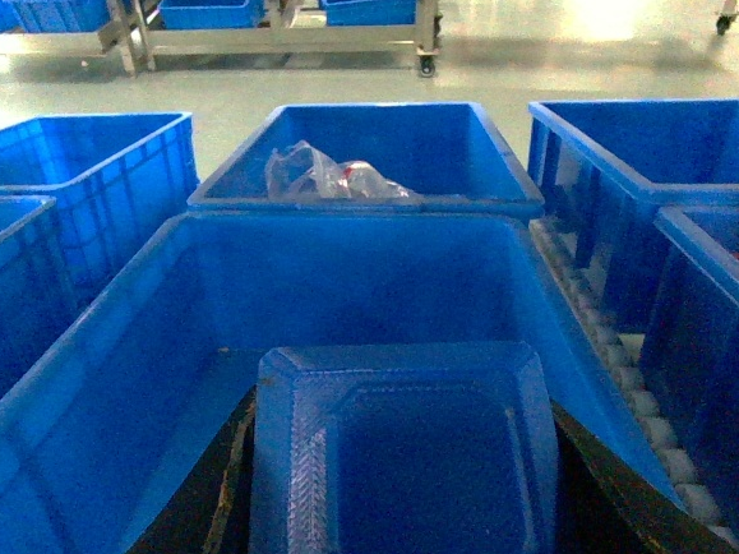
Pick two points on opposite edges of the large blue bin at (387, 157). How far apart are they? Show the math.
Real size ≈ 35.5 cm
Edges: (235, 152), (519, 162)
Apparent size = √((519 − 235)² + (162 − 152)²) = 284 px
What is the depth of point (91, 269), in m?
0.637
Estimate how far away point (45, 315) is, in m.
0.532
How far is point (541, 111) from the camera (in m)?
0.807
